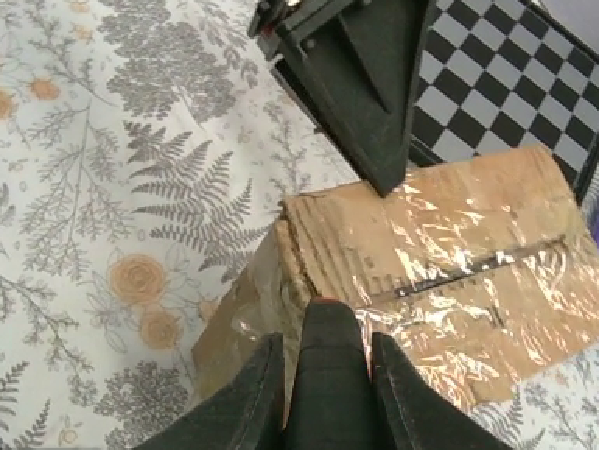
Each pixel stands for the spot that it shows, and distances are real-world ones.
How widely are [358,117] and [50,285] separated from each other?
26.9 centimetres

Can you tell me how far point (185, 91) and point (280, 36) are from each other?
0.308 m

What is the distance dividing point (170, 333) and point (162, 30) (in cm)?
28.0

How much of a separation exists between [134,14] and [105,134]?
13.1 cm

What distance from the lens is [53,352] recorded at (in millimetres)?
408

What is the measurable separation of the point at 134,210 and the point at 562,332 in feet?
1.055

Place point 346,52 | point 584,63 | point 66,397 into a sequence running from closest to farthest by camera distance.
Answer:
1. point 346,52
2. point 66,397
3. point 584,63

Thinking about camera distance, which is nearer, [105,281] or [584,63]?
[105,281]

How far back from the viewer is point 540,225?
0.297m

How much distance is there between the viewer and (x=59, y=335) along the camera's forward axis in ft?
1.358

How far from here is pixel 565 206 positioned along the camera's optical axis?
0.308m

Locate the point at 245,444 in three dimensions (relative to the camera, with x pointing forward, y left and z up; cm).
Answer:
(8.2, 0.7, -3.0)

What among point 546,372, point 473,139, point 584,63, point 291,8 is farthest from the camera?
point 584,63

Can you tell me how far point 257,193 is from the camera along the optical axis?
0.513m

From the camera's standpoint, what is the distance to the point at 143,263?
1.493ft

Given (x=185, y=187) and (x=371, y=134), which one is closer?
(x=371, y=134)

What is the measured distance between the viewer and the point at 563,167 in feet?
2.023

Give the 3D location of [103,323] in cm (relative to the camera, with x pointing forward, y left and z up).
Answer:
(42.7, 13.5, -6.8)

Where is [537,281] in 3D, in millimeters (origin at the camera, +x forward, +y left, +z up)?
(283, -113, -26)

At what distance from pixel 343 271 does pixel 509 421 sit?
1.051 feet

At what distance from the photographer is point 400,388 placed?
0.341ft

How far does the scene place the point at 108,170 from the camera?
48.1 centimetres

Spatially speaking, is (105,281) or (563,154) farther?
(563,154)
